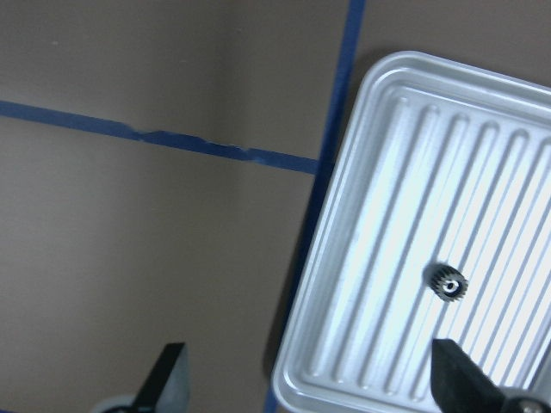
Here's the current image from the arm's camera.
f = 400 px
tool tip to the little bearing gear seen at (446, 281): 146mm
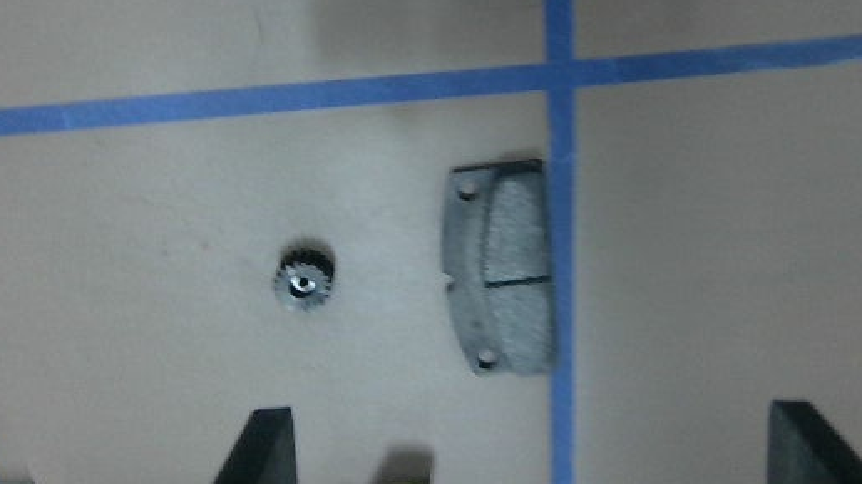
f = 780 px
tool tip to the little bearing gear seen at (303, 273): 163mm
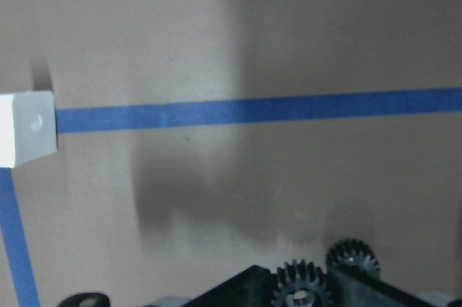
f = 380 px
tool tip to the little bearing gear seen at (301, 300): 24mm
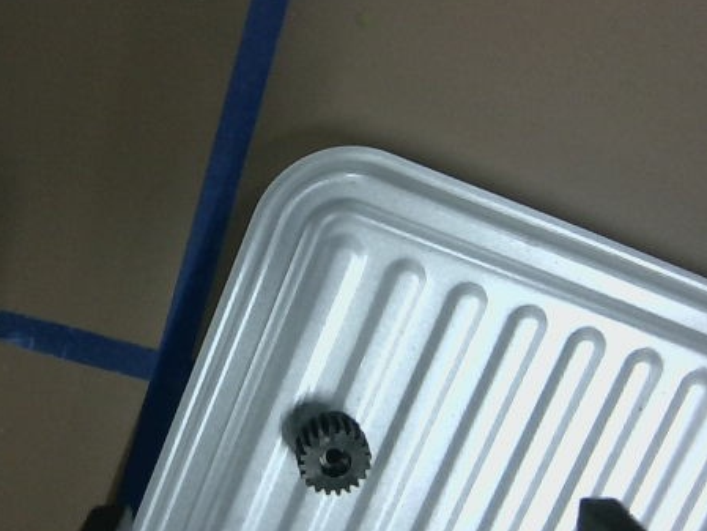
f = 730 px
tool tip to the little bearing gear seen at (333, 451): 55mm
